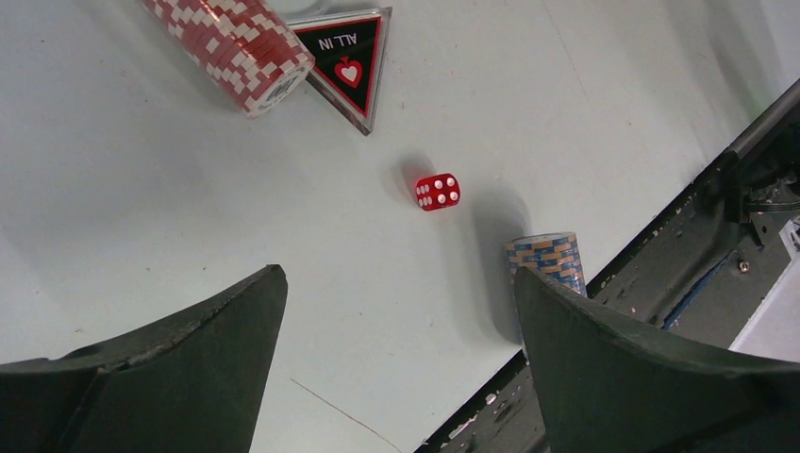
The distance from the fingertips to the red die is 7.6 cm.
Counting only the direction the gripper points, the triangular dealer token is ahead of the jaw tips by 12.4 cm.
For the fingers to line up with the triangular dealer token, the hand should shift 2.8 cm left.
